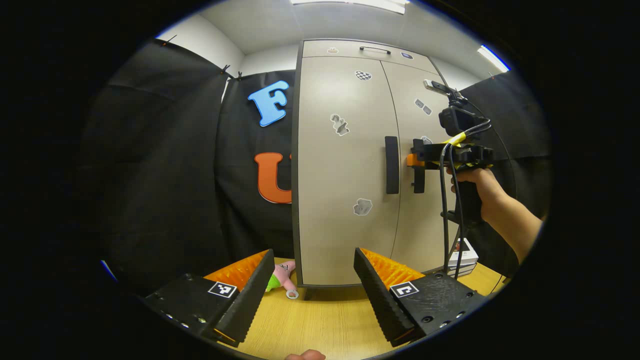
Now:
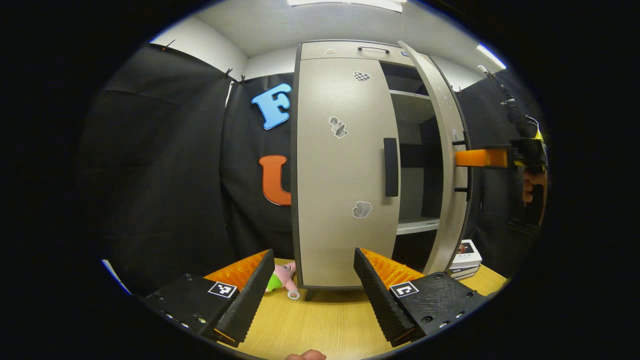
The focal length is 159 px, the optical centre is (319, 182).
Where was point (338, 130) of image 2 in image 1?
[340, 128]
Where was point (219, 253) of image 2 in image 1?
[214, 253]
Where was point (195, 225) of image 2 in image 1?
[190, 224]
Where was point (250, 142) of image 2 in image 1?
[246, 139]
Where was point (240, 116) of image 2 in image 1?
[236, 113]
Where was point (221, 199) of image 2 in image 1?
[216, 197]
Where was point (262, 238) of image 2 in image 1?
[258, 237]
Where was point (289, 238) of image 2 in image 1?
[289, 236]
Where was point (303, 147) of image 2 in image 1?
[304, 144]
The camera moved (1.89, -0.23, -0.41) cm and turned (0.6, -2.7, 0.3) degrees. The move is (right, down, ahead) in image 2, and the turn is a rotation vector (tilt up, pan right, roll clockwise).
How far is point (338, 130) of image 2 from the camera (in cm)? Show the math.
Match in image 1: (340, 128)
Lens distortion: too large to triangulate
Depth ≈ 34.6 cm
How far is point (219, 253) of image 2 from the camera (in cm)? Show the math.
Match in image 1: (214, 253)
Lens distortion: too large to triangulate
Depth ≈ 65.4 cm
